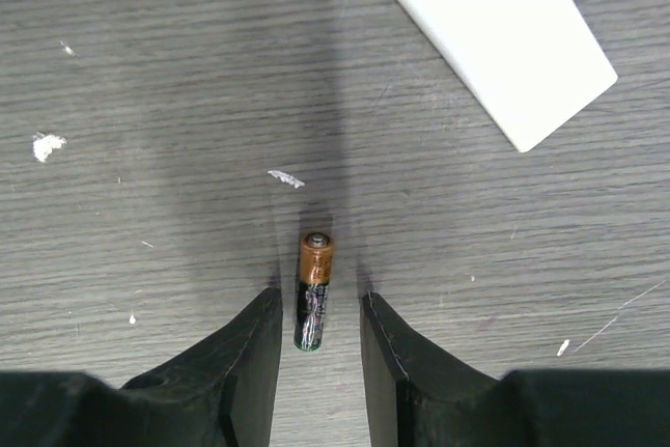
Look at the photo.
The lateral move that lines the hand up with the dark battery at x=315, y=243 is 0.1cm to the left.
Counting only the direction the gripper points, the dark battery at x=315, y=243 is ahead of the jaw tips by 0.6cm.
